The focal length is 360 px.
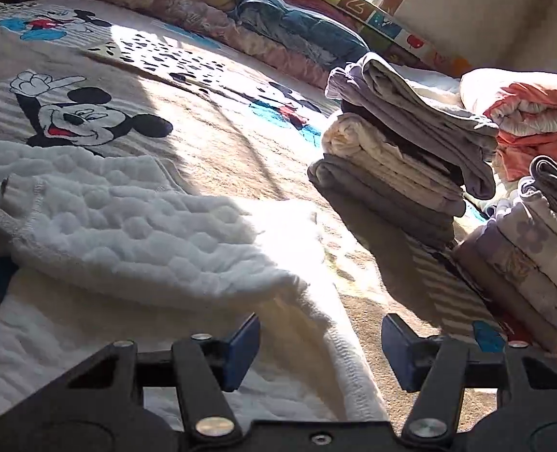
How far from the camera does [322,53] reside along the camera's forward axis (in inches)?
45.37

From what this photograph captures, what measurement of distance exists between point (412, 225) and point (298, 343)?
0.33 metres

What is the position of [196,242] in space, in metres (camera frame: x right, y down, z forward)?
(-0.056, 0.011, 0.243)

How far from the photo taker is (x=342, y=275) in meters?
0.35

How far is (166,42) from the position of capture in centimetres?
79.8

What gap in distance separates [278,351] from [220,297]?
51 mm

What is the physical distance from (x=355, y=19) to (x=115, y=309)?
5.458ft

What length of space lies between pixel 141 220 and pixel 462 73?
74.83 inches

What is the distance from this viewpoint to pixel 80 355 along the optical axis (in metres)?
0.16

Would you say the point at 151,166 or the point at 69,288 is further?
the point at 151,166

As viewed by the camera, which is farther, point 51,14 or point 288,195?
point 51,14

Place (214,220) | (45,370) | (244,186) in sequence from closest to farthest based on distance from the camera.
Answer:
(45,370)
(214,220)
(244,186)

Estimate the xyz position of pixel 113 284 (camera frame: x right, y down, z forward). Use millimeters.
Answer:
(-93, 31, 185)

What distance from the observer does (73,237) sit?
0.19 meters

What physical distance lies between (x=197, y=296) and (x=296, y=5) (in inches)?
57.01

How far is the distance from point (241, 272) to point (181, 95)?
0.40 m

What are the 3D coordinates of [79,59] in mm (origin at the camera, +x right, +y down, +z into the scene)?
(-335, -273, 483)

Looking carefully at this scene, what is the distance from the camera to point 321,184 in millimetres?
479

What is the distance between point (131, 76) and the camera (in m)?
0.51

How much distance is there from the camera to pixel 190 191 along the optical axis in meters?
0.33

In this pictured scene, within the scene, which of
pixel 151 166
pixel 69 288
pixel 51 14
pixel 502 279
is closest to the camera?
pixel 69 288

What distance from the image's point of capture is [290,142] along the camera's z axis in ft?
1.85

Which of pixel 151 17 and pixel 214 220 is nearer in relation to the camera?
pixel 214 220
